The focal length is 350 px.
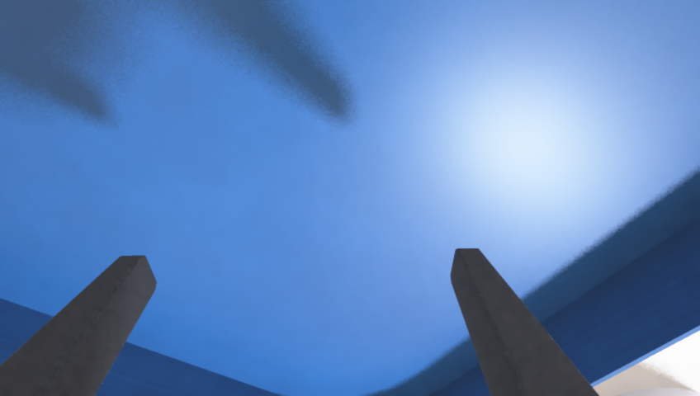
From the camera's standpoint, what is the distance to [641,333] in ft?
0.434

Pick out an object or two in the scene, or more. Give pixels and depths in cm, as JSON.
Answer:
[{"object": "tray", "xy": [351, 182], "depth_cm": 12.6}]

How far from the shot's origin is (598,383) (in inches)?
5.43

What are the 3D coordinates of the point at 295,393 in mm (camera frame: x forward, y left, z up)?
(200, 31, -111)

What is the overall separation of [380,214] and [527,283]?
7.6cm

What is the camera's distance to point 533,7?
9.7cm

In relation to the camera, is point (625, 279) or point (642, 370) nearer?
point (625, 279)

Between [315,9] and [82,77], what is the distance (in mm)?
74

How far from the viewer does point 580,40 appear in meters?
0.101

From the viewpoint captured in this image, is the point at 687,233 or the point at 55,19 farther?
the point at 687,233

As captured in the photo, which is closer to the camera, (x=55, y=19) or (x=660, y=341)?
(x=55, y=19)

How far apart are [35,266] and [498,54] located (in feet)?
0.636

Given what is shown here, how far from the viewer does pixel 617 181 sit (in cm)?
12.7

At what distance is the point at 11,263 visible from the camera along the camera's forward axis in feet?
0.479

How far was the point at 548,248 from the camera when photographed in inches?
5.65

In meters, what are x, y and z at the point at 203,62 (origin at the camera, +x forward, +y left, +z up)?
(0.104, 0.043, 0.040)

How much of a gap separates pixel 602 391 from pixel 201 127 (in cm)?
25.5

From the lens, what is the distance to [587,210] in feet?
0.438
